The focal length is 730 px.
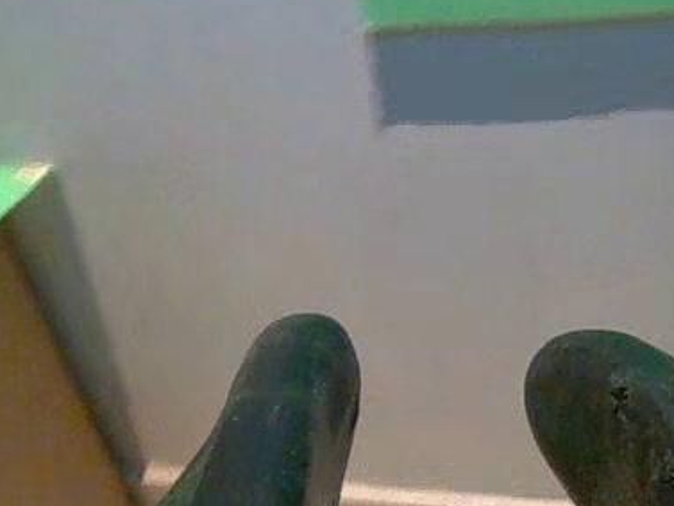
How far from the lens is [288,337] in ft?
0.28

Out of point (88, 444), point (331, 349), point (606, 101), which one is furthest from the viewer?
point (88, 444)

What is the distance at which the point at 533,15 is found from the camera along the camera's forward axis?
0.47m

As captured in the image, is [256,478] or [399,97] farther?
[399,97]

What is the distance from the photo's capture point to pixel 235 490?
0.06m

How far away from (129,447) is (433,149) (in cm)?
54.9

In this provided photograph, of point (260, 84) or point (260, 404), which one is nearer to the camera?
point (260, 404)

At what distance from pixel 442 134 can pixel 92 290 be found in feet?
1.34

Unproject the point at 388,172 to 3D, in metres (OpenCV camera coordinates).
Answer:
(0.042, -0.064, 0.588)

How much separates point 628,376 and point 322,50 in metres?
0.49

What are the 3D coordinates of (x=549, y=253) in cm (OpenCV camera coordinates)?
(17.7, 0.0, 59.5)

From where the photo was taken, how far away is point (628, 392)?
72 mm

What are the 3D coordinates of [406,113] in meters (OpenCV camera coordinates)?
(0.053, -0.104, 0.553)

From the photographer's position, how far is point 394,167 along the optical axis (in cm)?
58.3

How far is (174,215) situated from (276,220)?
9.7cm

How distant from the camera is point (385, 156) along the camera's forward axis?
580mm

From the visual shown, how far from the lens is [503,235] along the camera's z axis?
0.59 meters

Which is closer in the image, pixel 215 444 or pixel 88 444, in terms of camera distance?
pixel 215 444

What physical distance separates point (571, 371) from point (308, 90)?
0.50m

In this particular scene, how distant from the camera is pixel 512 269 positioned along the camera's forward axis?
2.007 ft

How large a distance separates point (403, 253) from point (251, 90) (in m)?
0.18

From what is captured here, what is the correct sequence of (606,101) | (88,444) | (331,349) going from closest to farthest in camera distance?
(331,349)
(606,101)
(88,444)

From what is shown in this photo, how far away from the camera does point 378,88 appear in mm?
547
